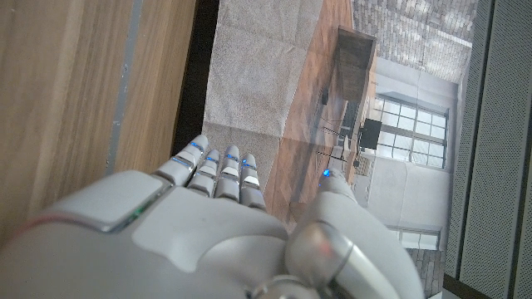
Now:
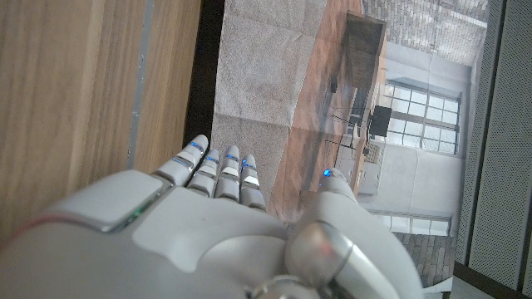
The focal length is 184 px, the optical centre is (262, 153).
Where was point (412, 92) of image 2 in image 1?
[401, 106]
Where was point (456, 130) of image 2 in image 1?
[444, 145]
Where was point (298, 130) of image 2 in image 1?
[288, 141]
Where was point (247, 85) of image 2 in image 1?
[238, 94]
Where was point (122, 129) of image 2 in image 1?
[100, 138]
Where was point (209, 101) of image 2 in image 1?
[198, 110]
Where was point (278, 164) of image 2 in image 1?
[267, 174]
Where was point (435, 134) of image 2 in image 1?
[424, 149]
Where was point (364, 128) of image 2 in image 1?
[354, 140]
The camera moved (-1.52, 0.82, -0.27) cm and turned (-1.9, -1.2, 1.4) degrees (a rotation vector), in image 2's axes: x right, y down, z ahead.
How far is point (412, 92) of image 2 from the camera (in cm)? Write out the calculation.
In image 1: (401, 106)
Lens distortion: small
Corrected for the turn = (401, 106) rotated by (1.9, 1.2, -1.4) degrees = (407, 95)
Disparity in x = 407 - 412 = -5 px, too small to triangulate
Depth ≈ 53.2 cm
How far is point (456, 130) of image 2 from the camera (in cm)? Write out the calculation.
In image 1: (444, 145)
Lens distortion: small
Corrected for the turn = (444, 145) rotated by (1.9, 1.2, -1.4) degrees = (452, 134)
Disparity in x = 452 - 456 = -4 px, too small to triangulate
Depth ≈ 56.6 cm
